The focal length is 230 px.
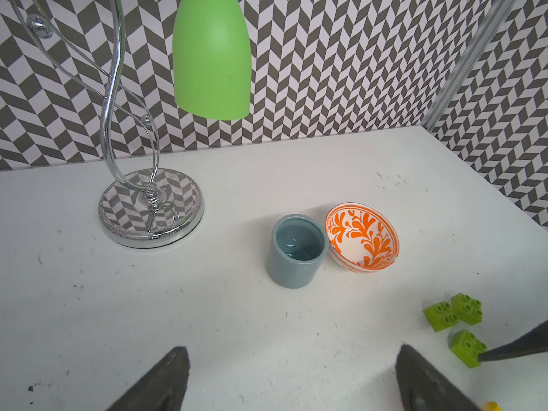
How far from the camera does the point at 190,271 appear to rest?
32.1 cm

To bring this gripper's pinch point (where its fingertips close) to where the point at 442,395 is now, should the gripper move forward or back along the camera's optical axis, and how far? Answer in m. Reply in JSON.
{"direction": "back", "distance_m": 0.031}

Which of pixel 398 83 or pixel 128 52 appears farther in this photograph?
pixel 398 83

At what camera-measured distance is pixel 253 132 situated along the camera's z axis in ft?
1.782

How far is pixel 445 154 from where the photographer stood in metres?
0.646

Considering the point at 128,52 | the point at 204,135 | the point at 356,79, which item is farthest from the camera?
the point at 356,79

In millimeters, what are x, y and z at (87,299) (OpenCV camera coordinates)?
(-227, 109, 280)

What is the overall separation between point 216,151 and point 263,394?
40.6cm

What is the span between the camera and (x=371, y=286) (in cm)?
34.7

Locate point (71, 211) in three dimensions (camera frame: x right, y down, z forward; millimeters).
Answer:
(-303, 10, 355)

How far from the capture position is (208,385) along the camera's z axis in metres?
0.241

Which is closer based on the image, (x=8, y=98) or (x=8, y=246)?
(x=8, y=246)

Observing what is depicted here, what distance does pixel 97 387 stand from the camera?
22.9cm

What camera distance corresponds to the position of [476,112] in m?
0.668

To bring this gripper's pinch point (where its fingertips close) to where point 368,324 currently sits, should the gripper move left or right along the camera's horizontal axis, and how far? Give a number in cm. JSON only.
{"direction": "right", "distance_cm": 12.9}

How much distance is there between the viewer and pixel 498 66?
0.610 meters

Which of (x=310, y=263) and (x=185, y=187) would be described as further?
(x=185, y=187)

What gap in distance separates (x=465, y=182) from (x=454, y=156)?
4.12 inches

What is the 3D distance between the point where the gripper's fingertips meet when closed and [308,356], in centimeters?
22.1

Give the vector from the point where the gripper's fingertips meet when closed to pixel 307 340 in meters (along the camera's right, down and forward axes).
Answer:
(0.040, 0.106, 0.193)

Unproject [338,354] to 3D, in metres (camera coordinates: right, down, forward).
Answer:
(0.081, 0.177, 0.279)

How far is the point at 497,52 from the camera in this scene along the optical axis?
607mm

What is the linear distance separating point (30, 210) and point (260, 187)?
1.137 feet

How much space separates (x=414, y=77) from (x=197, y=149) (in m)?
0.601

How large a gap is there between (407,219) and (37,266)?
1.947 ft

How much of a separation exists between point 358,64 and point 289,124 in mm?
199

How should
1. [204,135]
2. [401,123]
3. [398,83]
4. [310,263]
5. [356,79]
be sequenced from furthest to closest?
1. [401,123]
2. [398,83]
3. [356,79]
4. [204,135]
5. [310,263]
